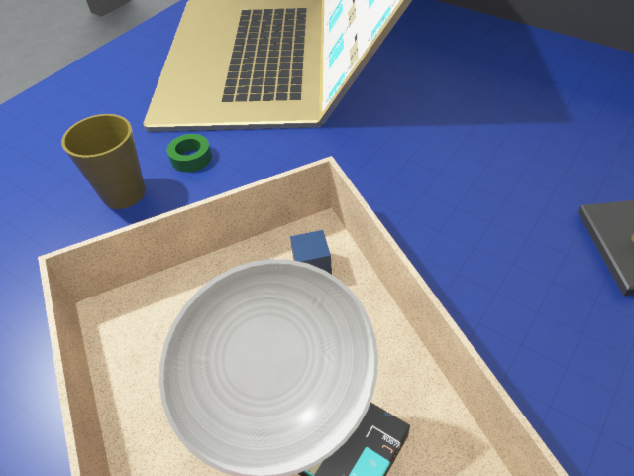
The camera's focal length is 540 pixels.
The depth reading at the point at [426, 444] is 44.1 centimeters.
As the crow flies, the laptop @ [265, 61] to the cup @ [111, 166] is 32.9 centimeters.
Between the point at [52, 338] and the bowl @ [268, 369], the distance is 18.2 centimeters.
